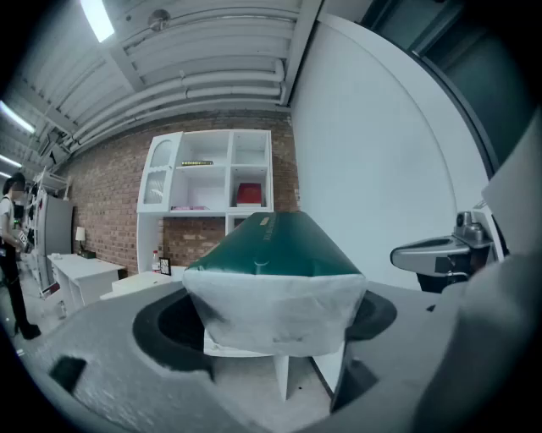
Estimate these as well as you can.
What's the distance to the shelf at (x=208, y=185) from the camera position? approx. 102.4cm
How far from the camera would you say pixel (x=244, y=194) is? approx. 92.0cm
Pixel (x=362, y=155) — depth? approx. 48.5cm
